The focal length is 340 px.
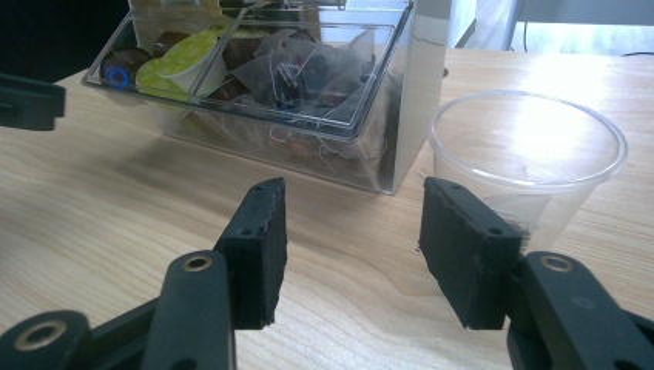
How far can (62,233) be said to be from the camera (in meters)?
0.258

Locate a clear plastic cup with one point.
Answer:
[523,162]

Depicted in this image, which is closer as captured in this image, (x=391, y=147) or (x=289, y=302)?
(x=289, y=302)

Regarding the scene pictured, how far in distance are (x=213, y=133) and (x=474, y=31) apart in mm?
2304

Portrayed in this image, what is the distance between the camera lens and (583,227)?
8.17 inches

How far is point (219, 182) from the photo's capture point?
0.932ft

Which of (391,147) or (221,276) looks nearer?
(221,276)

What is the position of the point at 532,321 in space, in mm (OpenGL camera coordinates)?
(40, -27, -64)

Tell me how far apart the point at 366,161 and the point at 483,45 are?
210.4 cm

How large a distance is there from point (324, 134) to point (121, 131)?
0.304 meters

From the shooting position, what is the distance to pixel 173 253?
0.230m

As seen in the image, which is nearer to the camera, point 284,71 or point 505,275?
point 505,275

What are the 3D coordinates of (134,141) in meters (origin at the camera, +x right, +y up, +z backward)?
(-0.204, 0.046, -0.356)

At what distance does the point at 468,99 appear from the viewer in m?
0.157

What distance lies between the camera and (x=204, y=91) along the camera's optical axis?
9.96 inches

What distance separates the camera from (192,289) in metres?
0.061

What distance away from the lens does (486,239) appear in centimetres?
7.0

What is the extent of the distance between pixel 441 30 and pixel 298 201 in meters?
0.168
